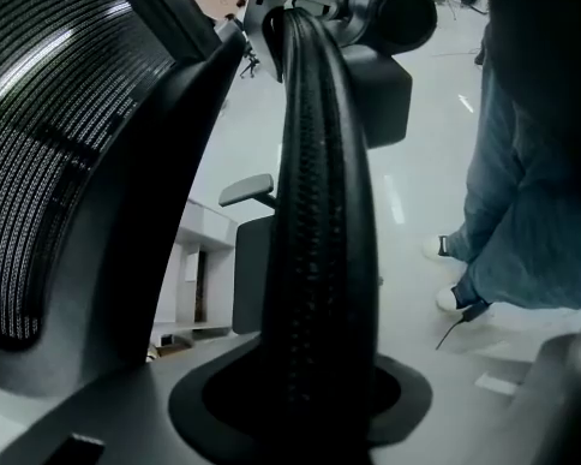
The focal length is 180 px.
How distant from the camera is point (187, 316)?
3.668ft

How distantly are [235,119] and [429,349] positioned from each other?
320.5 centimetres

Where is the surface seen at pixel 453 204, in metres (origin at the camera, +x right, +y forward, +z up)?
(0.984, 0.878, 0.180)

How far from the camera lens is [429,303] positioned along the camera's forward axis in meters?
0.79

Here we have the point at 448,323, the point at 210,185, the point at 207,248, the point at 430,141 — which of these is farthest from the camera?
the point at 210,185

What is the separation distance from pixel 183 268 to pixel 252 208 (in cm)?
76.1

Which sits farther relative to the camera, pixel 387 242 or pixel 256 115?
pixel 256 115

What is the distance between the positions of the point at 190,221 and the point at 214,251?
19.05 inches

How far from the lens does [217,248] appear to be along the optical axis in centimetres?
149.4

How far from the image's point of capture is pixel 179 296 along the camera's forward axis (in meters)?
1.20

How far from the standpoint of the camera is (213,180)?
205.9 centimetres

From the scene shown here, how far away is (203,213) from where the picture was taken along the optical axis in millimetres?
1276

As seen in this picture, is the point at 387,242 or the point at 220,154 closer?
the point at 387,242

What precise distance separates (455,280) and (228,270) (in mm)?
1577

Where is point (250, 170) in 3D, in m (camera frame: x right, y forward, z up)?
(-0.412, 1.799, 0.644)

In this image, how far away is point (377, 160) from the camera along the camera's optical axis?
3.978 feet

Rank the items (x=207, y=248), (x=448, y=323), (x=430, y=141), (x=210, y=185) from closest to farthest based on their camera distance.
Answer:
(x=448, y=323), (x=430, y=141), (x=207, y=248), (x=210, y=185)

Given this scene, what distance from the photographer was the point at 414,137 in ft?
3.70

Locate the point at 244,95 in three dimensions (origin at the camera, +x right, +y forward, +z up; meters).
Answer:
(-0.769, 2.605, 2.295)

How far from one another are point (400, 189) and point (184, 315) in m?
1.73

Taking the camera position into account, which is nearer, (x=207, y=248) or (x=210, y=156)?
(x=207, y=248)

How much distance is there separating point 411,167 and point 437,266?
67.9cm

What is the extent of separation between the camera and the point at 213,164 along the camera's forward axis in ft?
7.25
